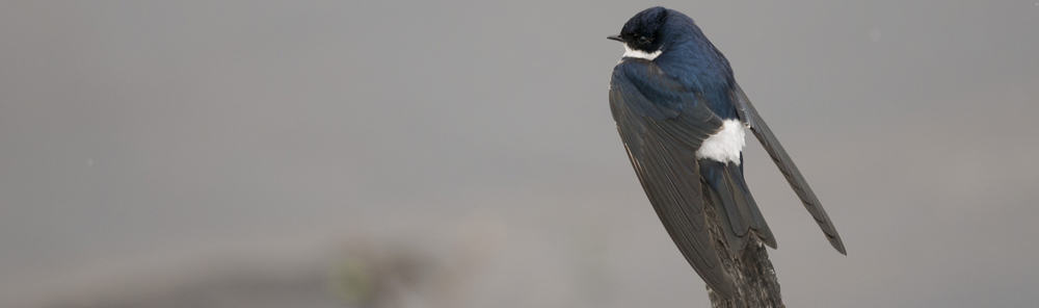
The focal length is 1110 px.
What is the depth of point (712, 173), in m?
0.447
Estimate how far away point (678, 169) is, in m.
0.446
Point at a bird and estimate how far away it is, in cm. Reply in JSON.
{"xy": [694, 139], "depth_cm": 45.5}
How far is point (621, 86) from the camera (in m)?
0.483
